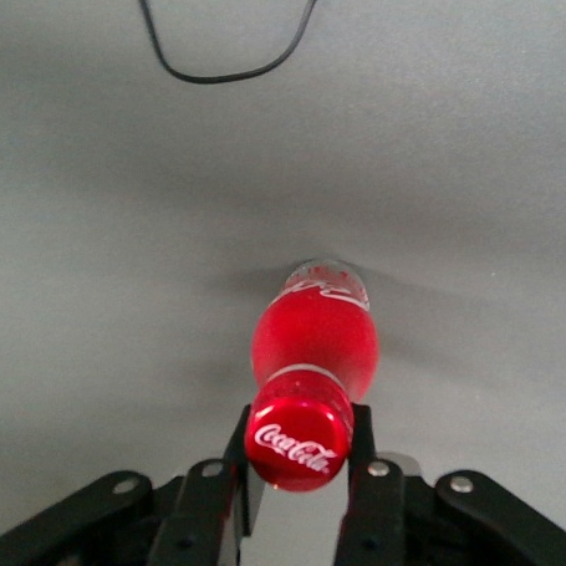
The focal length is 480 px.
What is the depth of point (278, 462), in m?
0.121
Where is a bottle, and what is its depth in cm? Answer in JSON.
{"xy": [315, 351], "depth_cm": 16.1}
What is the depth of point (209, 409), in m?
0.306
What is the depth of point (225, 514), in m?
0.100
